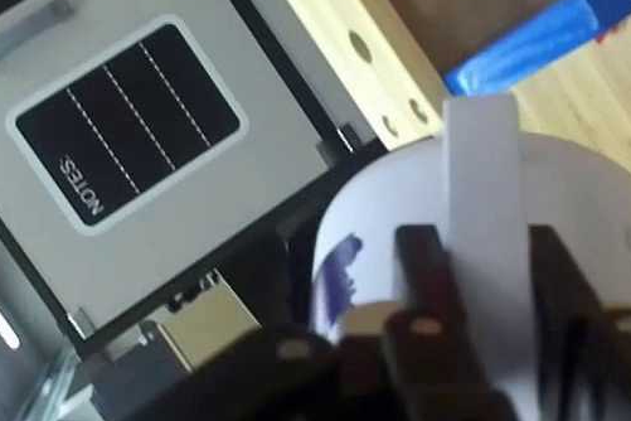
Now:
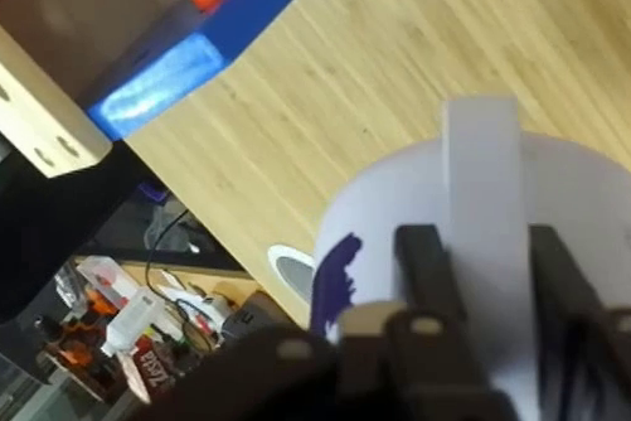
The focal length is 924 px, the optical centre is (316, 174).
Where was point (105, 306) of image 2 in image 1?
hidden
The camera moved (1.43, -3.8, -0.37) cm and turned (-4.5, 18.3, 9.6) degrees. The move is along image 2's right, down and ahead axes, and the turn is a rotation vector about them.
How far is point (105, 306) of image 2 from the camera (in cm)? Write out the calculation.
In image 1: hidden, so can't triangulate
Depth ≈ 246.5 cm
